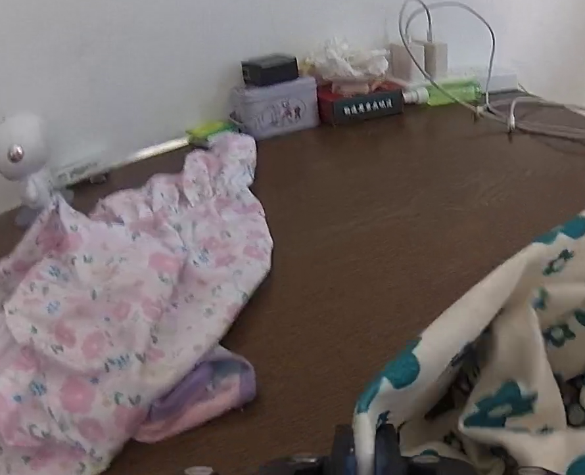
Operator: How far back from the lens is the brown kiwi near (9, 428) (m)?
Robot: not in frame
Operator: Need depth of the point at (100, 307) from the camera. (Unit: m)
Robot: 0.284 m
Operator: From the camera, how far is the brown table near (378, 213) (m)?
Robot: 0.425 m
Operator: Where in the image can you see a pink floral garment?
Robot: (114, 305)
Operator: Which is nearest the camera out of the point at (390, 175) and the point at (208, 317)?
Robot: the point at (208, 317)
